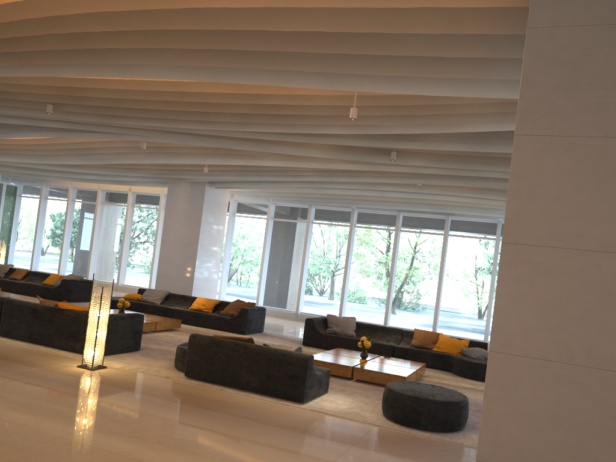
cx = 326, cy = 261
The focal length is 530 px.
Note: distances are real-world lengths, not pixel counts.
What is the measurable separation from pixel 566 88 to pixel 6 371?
6293 millimetres

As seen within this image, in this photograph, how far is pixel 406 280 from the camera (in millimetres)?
15243

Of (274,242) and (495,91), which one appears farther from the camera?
(274,242)

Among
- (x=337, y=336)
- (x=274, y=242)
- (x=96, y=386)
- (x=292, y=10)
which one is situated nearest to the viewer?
(x=292, y=10)

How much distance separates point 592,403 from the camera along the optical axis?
2.85 meters

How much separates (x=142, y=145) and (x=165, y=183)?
5.69 metres

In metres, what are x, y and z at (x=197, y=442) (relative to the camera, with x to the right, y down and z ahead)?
(-1.11, 1.54, 4.56)

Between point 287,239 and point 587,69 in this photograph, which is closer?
point 587,69

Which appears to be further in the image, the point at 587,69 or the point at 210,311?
the point at 210,311

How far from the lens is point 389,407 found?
19.5ft

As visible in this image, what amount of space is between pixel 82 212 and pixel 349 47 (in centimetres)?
1720

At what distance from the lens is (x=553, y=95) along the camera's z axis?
119 inches

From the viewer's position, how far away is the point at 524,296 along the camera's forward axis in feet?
9.84

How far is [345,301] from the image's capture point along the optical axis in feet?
51.9

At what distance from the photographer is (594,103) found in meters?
2.93

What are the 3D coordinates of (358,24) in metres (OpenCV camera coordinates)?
(0.29, -2.13, 4.79)

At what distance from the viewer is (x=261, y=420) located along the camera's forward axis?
5415mm

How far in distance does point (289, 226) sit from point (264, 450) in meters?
12.4

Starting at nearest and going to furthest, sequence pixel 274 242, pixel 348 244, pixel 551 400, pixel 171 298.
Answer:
pixel 551 400 < pixel 171 298 < pixel 348 244 < pixel 274 242

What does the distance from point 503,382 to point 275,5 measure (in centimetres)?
367

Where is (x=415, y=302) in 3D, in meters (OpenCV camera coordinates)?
(2.52, 1.16, 15.11)

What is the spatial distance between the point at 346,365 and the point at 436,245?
7.85 meters

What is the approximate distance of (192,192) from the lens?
14.8m
